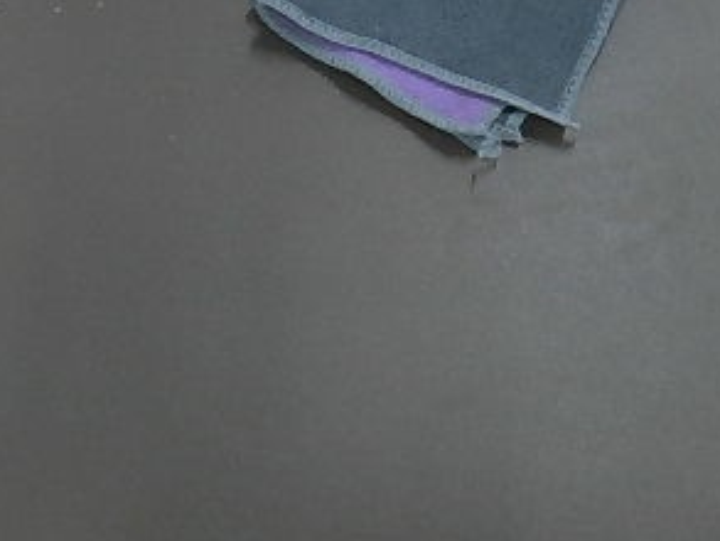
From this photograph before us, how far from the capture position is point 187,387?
0.399 metres

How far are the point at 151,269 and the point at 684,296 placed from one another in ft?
0.641

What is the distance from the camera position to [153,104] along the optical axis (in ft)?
1.496

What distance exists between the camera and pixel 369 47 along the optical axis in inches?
17.97

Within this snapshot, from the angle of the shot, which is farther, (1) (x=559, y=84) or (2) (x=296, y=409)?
(1) (x=559, y=84)

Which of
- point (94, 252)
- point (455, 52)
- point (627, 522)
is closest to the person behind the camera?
point (627, 522)

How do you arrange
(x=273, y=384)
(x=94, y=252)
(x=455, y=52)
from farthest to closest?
(x=455, y=52) > (x=94, y=252) > (x=273, y=384)

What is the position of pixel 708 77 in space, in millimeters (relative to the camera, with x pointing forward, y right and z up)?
(458, 140, 77)

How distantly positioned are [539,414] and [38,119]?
0.223m

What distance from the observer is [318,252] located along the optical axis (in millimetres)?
424

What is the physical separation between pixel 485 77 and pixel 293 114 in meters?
0.076

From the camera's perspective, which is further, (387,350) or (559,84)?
(559,84)

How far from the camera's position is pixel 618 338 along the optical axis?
0.405 metres

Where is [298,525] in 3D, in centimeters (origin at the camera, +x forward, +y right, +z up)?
(37.5, -2.1, -8.5)

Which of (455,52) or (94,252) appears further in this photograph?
(455,52)

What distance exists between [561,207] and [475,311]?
0.055m

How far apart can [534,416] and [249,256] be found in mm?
120

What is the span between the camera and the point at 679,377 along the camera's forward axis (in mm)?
398

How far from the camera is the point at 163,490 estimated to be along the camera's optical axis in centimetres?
38.2

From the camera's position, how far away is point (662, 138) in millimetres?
445

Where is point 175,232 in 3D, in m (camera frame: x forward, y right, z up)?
(0.429, -0.068, 0.014)

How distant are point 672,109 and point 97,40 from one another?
0.754 feet

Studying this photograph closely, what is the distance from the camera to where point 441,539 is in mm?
372
